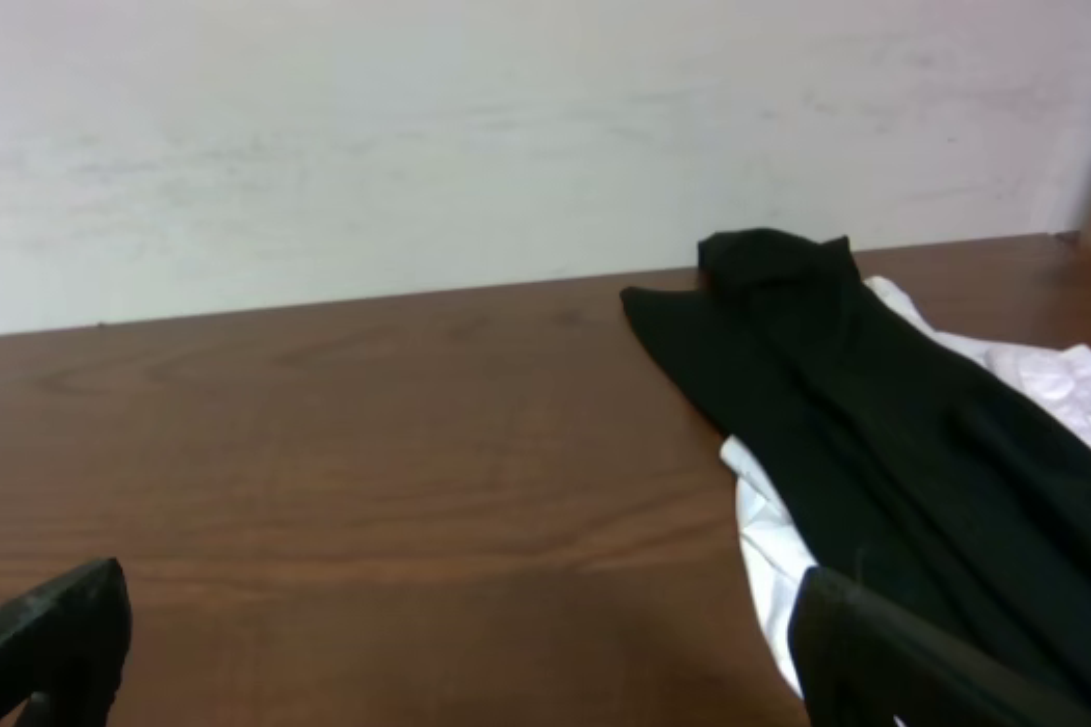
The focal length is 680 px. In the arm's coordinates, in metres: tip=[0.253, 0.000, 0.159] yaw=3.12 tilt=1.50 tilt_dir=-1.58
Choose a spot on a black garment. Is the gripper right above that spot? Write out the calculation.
Black garment: pixel (956, 505)
Spot straight below the gripper: below the picture
Offset right in the picture ≈ 0.200 m
Offset up in the picture ≈ 0.163 m
Picture right, in the arm's axes = (cos(yaw), sin(yaw)) = (cos(3.12), sin(3.12)) = (-1.000, 0.022)
Picture up, in the arm's axes = (-sin(yaw), cos(yaw)) = (-0.022, -1.000)
Move = offset right × picture right + offset up × picture up = 0.200 × (-1.000, 0.022) + 0.163 × (-0.022, -1.000) = (-0.204, -0.159) m
New position = tip + move = (0.253, 0.000) + (-0.204, -0.159) = (0.049, -0.159) m
Length of the move = √((-0.204)² + (-0.159)²) = 0.259 m
Lined up (within 0.02 m)? 0.259 ≥ 0.02, so no
